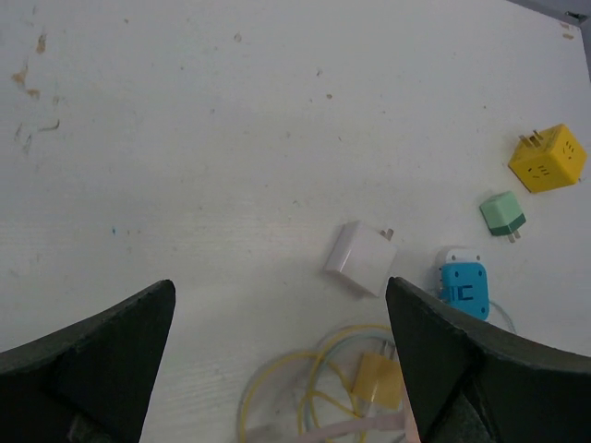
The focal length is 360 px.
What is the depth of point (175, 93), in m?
0.314
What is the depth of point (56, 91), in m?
0.275
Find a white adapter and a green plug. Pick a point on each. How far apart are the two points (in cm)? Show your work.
White adapter: pixel (364, 253), depth ≈ 34.0 cm
Green plug: pixel (501, 211), depth ≈ 43.5 cm
Gap in the image plane ≈ 19.0 cm
Depth gap = 43.5 - 34.0 = 9.5 cm
Straight-line distance = √(gap in the image plane² + depth gap²) = √(19.0² + 9.5²) = 21.2 cm
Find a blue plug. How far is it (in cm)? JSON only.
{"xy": [464, 281], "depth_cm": 38.1}
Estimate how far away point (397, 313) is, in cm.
13.3
